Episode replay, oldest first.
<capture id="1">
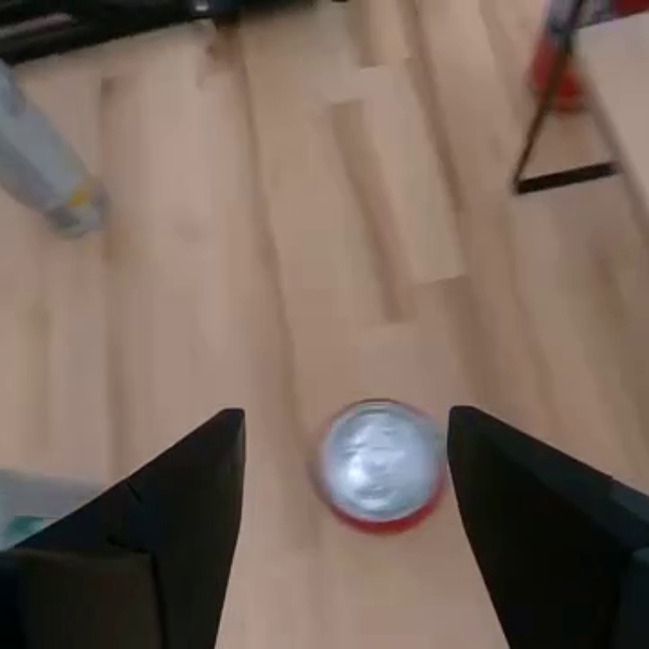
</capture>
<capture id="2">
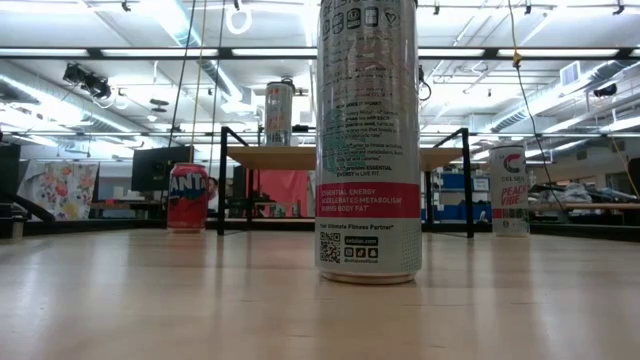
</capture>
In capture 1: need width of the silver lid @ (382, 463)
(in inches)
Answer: 2.3 inches
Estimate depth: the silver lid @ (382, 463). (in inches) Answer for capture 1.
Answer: 10.5 inches
